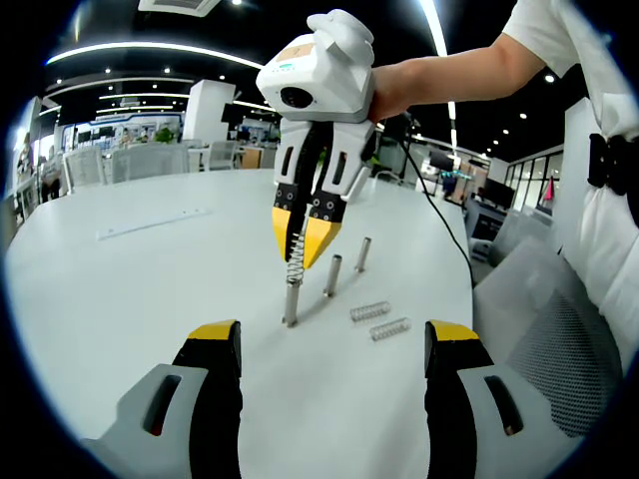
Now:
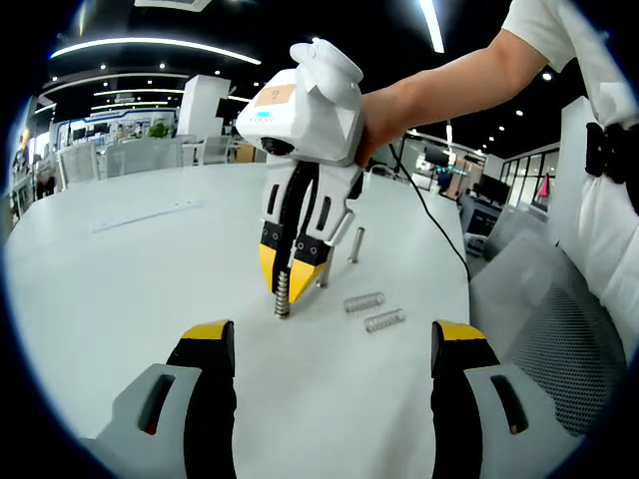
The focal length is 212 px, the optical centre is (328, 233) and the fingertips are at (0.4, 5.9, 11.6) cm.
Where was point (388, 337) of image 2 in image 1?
[393, 345]
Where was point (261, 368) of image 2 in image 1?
[268, 374]
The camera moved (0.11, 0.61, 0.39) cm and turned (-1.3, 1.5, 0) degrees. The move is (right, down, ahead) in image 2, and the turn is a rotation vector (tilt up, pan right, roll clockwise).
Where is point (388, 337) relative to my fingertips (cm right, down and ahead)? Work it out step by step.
In image 1: (393, 345)
Lens distortion: too large to triangulate
Depth by eye ≈ 20.4 cm
Right of the camera ≈ 6.5 cm
Down from the camera ≈ 11.3 cm
Offset = (right, down, depth) - fingertips = (6.5, 11.3, 20.4) - (0.4, 5.9, 11.6) = (6.1, 5.4, 8.8) cm
Between the fingers? no
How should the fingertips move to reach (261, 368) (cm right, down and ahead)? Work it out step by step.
In image 1: (268, 374)
Lens distortion: too large to triangulate
Depth by eye ≈ 14.4 cm
Right of the camera ≈ -5.6 cm
Down from the camera ≈ 11.3 cm
Offset = (right, down, depth) - fingertips = (-5.6, 11.3, 14.4) - (0.4, 5.9, 11.6) = (-6.0, 5.4, 2.8) cm
Between the fingers? no
